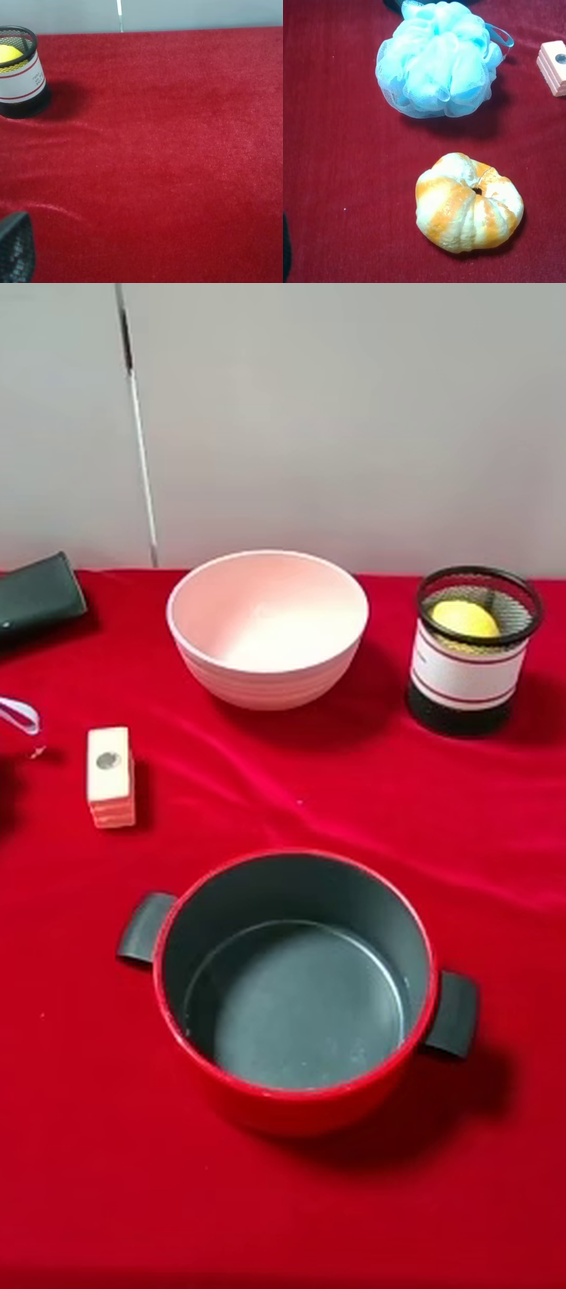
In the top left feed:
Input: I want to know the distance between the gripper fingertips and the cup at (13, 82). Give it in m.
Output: 0.402 m
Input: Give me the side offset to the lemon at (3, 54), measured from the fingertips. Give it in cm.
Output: left by 20.2 cm
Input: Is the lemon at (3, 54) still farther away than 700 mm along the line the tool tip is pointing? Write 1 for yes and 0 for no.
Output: 0
